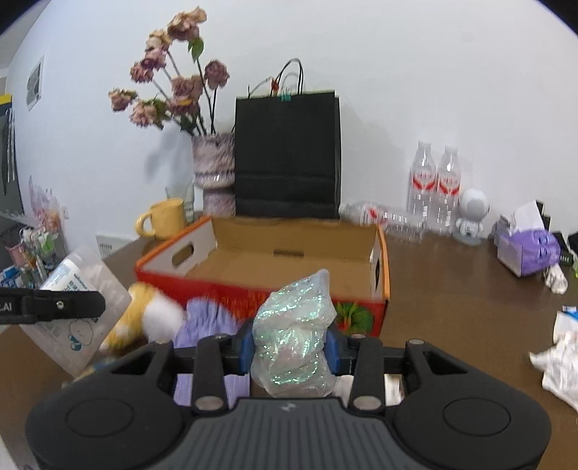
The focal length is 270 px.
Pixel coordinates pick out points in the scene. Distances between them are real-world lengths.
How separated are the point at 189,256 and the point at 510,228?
64.1 cm

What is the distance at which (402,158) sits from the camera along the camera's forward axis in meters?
0.602

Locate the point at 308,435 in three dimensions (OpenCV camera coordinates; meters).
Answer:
(0.004, 0.035, 0.046)

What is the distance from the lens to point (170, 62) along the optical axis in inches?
25.80

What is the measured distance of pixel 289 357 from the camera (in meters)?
0.115

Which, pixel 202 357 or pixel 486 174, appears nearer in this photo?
pixel 202 357

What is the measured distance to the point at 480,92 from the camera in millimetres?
442

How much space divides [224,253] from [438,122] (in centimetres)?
59.5

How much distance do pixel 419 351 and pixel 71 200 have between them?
1.737 m

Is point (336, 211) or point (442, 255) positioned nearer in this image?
point (442, 255)

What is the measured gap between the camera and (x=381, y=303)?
0.828 ft

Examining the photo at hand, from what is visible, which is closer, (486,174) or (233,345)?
(233,345)

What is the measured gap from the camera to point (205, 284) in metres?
0.302

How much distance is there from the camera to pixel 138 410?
0.155ft

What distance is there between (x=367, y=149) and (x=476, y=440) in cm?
68.7

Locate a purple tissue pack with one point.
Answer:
[527,250]

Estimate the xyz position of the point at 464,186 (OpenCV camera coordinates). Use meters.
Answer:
(0.448, -0.192, 0.567)

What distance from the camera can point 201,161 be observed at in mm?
648
